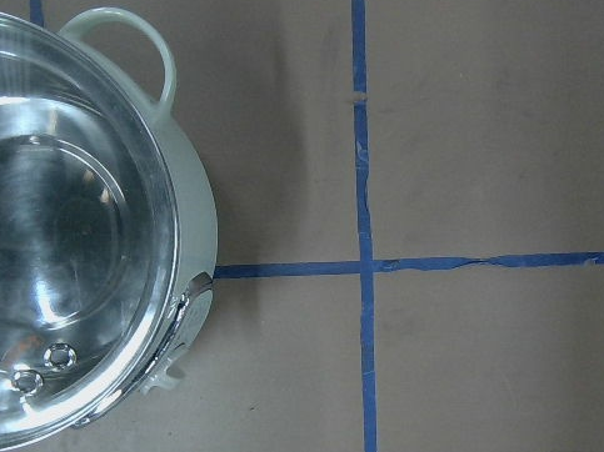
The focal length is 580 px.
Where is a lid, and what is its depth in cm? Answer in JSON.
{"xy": [24, 117], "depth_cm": 39.2}
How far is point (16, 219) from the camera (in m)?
0.405
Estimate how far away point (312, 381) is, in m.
0.459
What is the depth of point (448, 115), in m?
0.448
